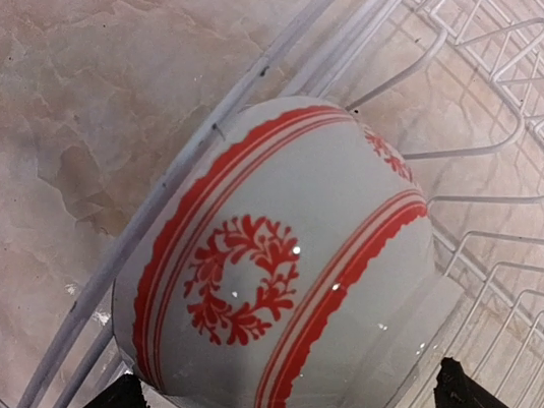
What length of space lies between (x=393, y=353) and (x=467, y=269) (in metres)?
0.151

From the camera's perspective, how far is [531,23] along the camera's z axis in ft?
0.763

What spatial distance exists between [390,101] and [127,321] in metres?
0.178

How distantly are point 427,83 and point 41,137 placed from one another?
22.4cm

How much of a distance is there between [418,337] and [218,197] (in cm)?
5.8

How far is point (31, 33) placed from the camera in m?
0.160

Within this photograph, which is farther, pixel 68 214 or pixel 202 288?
pixel 68 214

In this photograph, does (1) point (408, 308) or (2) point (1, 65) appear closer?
(1) point (408, 308)

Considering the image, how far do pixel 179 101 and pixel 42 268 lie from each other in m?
0.110

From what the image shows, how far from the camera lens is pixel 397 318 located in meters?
0.080

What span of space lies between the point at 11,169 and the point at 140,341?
138 millimetres

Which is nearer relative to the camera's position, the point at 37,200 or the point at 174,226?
the point at 174,226

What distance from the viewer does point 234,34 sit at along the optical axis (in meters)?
0.181

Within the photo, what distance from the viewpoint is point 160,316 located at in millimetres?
80

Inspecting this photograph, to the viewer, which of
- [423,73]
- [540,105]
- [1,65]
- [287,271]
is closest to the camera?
[287,271]

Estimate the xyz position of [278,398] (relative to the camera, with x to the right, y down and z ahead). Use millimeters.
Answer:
(1, 46, 78)

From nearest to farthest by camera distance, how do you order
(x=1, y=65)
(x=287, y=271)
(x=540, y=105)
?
(x=287, y=271)
(x=1, y=65)
(x=540, y=105)

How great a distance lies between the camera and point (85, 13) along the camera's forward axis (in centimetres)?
16.7

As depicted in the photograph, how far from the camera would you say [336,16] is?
0.635 feet

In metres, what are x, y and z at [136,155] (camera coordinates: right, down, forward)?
(-0.066, -0.024, 0.168)

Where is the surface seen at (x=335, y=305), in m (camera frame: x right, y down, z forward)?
(0.014, 0.023, 0.079)

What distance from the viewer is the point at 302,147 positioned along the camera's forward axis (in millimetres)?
85

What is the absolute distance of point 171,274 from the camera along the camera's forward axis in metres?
0.080
